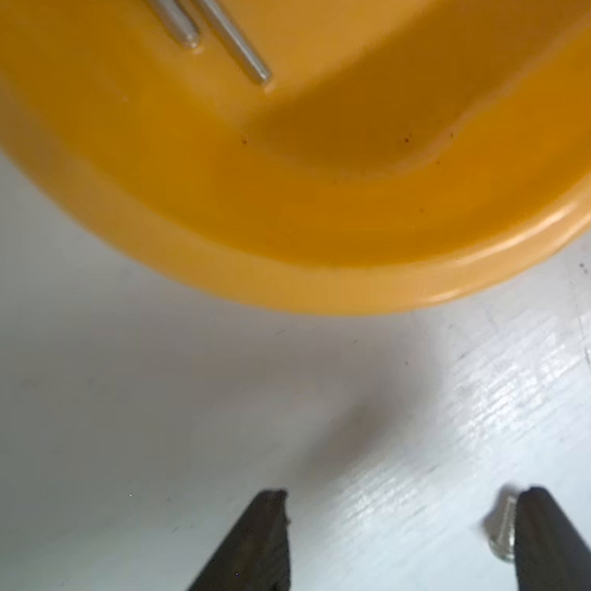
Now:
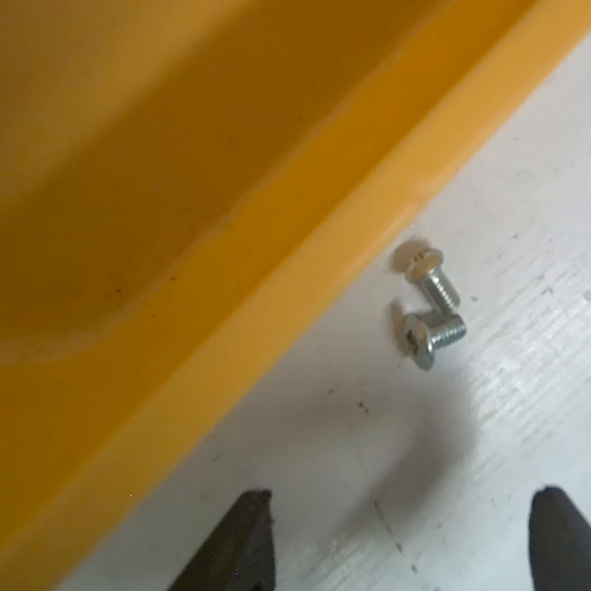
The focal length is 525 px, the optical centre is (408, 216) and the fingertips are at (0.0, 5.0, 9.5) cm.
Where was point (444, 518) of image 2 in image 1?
out of view
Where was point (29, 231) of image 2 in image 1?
[348, 83]
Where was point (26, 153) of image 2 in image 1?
[354, 21]
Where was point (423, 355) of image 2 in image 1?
out of view
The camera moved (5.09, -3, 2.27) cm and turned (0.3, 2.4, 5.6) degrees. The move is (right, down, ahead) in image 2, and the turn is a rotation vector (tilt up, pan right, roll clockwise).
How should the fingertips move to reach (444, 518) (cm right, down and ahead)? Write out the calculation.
Same point in image 1: out of view, so can't triangulate
Estimated depth ≈ 11.8 cm
Right of the camera ≈ 0.8 cm
Down from the camera ≈ 6.4 cm
Offset = (right, down, depth) − fingertips = (0.8, 6.4, 11.8) − (0.0, 5.0, 9.5) = (0.8, 1.4, 2.3) cm
Between the fingers? no
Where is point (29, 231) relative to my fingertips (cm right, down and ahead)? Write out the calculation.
Same point in image 1: (348, 83)
Lens distortion: small
Without the rotation = (348, 83) rotated by (-0.3, -2.4, -5.6) degrees = (313, 93)
Disparity in x = 313 − 29 = 284 px
Pixels from centre = 313 − 408 = -95 px
Depth = (focal length × move right − pixels from centre × move ahead) ÷ disparity = (525 × 5.09 − (-95) × 2.27) ÷ 284 = (2672.25 − (-215.65)) ÷ 284 = 2887.9 ÷ 284 = 10.2 cm
Right of the camera = (x − centre x) × depth ÷ focal length = (29 − 408) × 10.2 ÷ 525 = -7.4 cm
Down from the camera = (y − centre y) × depth ÷ focal length = (231 − 216) × 10.2 ÷ 525 = 0.3 cm
Offset = (right, down, depth) − fingertips = (-7.4, 0.3, 10.2) − (0.0, 5.0, 9.5) = (-7.4, -4.7, 0.7) cm
Between the fingers? no
